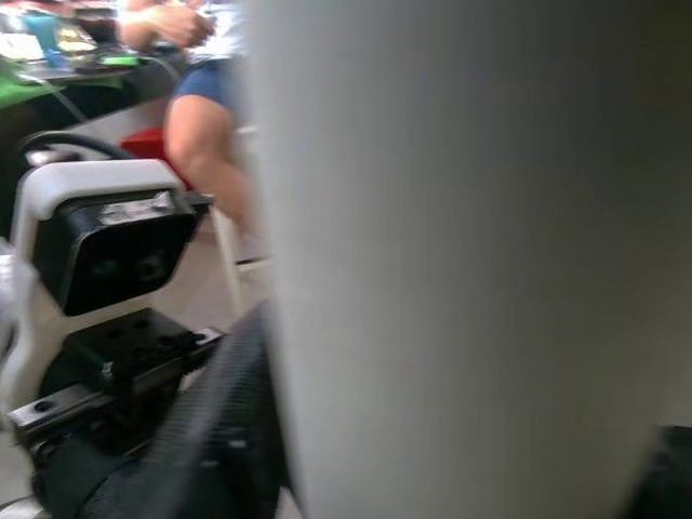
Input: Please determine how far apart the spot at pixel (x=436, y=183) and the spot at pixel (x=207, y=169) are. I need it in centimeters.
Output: 92.1 centimeters.
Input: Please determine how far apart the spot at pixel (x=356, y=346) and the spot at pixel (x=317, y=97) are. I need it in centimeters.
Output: 3.4 centimeters.
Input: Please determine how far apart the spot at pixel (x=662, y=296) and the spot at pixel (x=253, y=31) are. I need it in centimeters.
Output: 6.0 centimeters.
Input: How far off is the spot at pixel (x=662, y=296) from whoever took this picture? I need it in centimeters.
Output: 5.5 centimeters.
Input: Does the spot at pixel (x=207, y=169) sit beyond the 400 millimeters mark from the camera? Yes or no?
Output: Yes.
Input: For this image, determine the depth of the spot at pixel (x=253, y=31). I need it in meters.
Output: 0.049 meters.
